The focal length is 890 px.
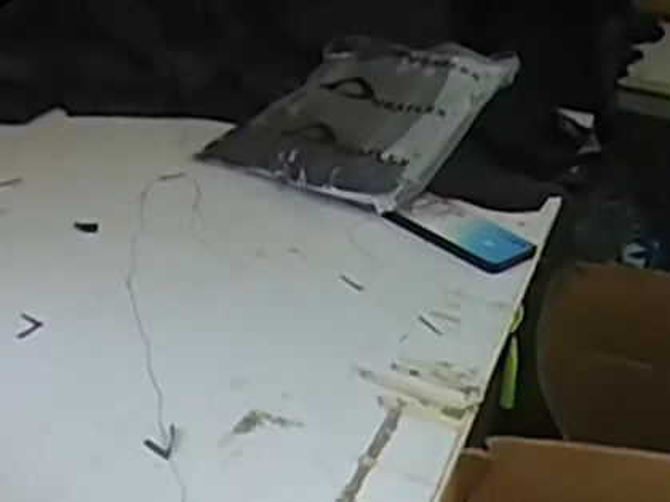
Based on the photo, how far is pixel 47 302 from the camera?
0.745m

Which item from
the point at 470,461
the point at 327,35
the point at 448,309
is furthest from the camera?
the point at 327,35

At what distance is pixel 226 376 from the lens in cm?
69.2

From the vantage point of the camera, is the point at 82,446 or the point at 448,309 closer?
the point at 82,446

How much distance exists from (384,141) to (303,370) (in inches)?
16.22

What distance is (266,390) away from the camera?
0.684 meters

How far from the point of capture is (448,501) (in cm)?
91.9

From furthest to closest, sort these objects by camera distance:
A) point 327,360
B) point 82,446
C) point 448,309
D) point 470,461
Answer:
point 470,461 > point 448,309 > point 327,360 > point 82,446

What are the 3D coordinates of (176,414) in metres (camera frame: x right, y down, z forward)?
(-0.114, 0.118, 0.643)

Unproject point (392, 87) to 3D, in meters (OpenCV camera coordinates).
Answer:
(0.070, -0.201, 1.097)

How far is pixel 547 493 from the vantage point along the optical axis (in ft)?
3.234

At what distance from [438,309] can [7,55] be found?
2.271ft

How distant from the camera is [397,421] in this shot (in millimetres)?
667

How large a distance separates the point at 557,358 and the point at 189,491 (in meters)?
1.007

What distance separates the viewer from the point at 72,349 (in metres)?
0.699

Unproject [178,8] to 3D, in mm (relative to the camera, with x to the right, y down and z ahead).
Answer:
(-214, -331, 1220)

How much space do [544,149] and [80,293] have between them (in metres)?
0.647

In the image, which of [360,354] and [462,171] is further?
[462,171]

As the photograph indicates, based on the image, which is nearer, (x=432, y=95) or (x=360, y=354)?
(x=360, y=354)

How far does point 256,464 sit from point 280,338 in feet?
0.483

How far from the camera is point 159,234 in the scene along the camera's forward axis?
0.868 meters

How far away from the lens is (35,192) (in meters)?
0.910

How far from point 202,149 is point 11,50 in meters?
0.320
